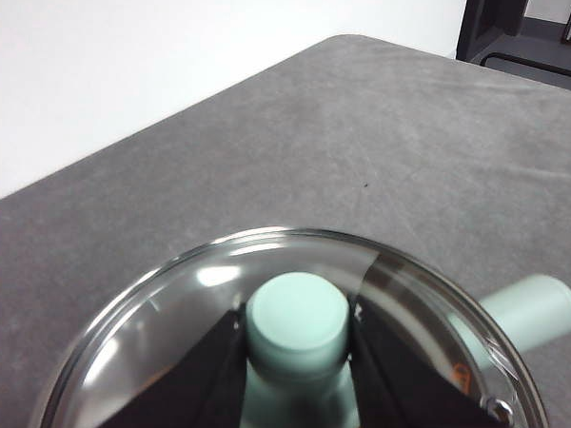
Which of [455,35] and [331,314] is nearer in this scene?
[331,314]

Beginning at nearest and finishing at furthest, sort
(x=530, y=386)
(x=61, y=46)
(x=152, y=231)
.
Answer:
(x=530, y=386) < (x=152, y=231) < (x=61, y=46)

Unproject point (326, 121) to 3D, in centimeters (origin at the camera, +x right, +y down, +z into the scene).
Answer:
(5.5, -12.3, 56.8)

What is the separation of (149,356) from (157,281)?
0.029 m

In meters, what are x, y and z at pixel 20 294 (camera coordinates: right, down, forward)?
(-0.221, 0.067, 0.369)

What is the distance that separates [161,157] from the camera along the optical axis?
51.5cm

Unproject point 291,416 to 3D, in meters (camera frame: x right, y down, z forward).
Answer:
(0.002, 0.055, 0.119)

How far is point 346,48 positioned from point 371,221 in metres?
0.439

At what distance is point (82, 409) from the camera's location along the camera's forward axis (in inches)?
5.80

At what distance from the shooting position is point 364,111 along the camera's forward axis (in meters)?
0.585

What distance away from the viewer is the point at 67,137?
1.622 ft

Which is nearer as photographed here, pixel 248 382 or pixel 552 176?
pixel 248 382

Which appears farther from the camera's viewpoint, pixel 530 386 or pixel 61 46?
pixel 61 46

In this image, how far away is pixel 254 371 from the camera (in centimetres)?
11.6

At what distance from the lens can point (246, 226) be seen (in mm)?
424

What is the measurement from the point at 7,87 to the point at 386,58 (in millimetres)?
540

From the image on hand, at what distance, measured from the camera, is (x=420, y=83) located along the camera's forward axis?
0.641 m

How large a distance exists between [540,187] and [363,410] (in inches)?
17.43

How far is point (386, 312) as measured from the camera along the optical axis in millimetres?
176

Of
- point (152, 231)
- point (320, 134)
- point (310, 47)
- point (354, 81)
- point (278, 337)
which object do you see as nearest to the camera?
point (278, 337)

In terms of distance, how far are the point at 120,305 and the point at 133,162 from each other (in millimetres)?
369

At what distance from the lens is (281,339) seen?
0.107 m

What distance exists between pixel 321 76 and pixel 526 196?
0.356 metres
